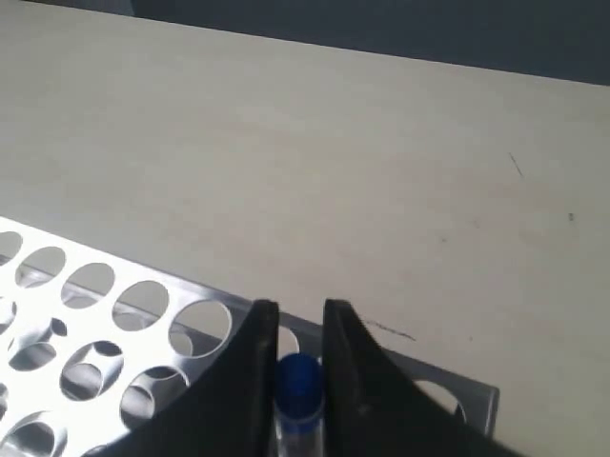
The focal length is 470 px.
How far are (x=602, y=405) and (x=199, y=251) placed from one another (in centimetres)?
23.2

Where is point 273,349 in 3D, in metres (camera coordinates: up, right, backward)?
(-0.028, -0.006, -0.095)

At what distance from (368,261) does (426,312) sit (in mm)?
47

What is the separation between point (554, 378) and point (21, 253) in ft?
0.808

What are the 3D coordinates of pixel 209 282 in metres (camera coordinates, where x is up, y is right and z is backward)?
(-0.045, -0.058, -0.288)

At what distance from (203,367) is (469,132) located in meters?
0.299

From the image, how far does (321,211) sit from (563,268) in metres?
0.150

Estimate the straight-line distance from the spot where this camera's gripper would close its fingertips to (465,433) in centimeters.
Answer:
6.0

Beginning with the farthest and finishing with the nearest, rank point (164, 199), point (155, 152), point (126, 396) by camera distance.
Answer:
point (155, 152) → point (164, 199) → point (126, 396)

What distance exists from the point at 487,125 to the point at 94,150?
325 mm

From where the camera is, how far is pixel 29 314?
172 millimetres

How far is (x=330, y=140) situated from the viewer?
0.383 m

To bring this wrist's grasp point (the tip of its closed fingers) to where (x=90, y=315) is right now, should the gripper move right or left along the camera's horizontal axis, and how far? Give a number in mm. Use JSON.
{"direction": "left", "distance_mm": 75}

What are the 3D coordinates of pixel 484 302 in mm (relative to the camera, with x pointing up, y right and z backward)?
(-52, 100, -261)

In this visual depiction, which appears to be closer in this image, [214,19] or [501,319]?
[501,319]

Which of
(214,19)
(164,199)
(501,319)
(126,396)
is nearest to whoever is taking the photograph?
(126,396)

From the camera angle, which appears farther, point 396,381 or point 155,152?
point 155,152

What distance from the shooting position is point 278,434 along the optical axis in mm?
114

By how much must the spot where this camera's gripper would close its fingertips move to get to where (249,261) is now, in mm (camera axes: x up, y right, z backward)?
(-1, -34, -177)

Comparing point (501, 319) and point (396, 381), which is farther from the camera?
point (501, 319)

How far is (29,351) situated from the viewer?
16.4 cm

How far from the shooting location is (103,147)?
0.402 meters

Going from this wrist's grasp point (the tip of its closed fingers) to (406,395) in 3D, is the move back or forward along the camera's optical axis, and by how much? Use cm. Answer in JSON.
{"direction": "back", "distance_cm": 4.4}

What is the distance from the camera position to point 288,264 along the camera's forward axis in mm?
292

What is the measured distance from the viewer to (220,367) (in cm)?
8.3

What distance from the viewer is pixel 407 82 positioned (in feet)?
1.438

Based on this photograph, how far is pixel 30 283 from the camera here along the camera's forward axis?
0.612 ft
